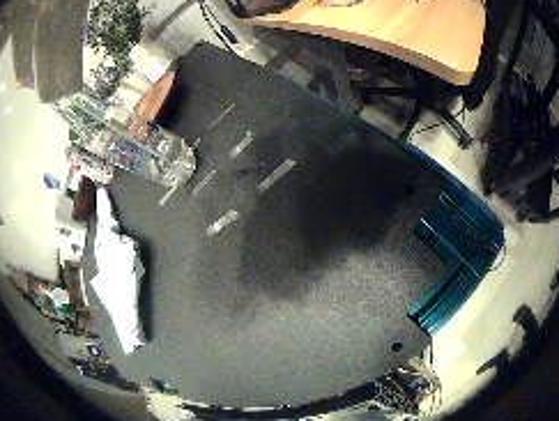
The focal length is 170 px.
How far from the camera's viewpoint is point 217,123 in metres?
0.220

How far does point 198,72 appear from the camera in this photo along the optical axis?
0.295 m

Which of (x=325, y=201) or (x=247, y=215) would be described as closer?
(x=325, y=201)

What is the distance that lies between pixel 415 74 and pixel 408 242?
2.909 feet

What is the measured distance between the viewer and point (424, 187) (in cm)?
11.1

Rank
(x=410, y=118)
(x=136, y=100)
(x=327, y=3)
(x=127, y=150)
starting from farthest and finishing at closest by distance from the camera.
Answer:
1. (x=410, y=118)
2. (x=136, y=100)
3. (x=327, y=3)
4. (x=127, y=150)

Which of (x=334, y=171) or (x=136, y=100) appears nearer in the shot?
(x=334, y=171)

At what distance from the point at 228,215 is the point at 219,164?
0.067 metres

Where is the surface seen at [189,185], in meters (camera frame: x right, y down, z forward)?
(-0.125, -0.029, 0.224)

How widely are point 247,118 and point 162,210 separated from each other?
7.77 inches

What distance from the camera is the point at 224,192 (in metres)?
0.193

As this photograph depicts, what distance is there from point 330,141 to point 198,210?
17.3cm

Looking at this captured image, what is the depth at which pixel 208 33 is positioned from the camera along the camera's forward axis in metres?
0.395

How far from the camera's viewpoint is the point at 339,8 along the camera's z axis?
0.161 meters

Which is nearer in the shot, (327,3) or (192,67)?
(327,3)

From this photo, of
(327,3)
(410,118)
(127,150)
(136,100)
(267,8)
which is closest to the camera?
(127,150)

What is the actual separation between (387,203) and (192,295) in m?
0.229

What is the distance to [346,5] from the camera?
0.492ft

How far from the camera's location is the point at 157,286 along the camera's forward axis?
0.232m

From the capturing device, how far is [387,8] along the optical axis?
119mm

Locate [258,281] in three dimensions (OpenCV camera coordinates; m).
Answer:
(-0.019, 0.067, 0.163)

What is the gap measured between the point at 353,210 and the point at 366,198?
1.4cm

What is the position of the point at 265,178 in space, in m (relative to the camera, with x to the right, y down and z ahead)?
(-0.014, -0.032, 0.172)
